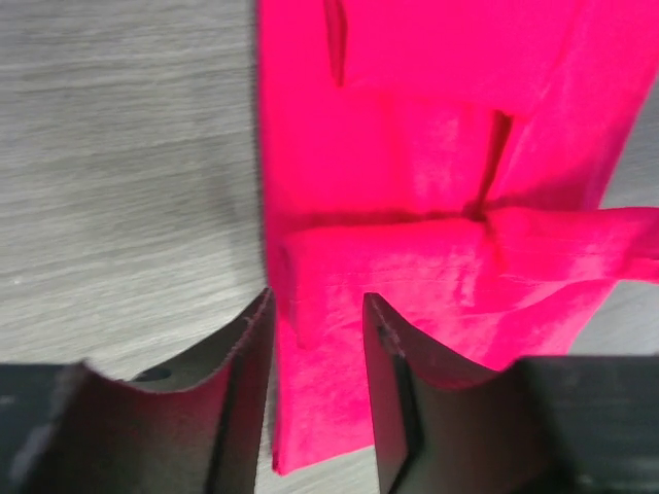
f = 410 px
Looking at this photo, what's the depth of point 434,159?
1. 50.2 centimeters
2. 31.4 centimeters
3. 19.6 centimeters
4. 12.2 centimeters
3.
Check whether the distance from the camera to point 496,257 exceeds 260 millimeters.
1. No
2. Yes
1.
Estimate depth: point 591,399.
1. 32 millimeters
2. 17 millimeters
1.
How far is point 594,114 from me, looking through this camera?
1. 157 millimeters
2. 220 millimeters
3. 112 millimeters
2.
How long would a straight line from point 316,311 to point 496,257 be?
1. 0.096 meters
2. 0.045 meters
1.
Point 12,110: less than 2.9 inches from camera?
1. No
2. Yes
1.
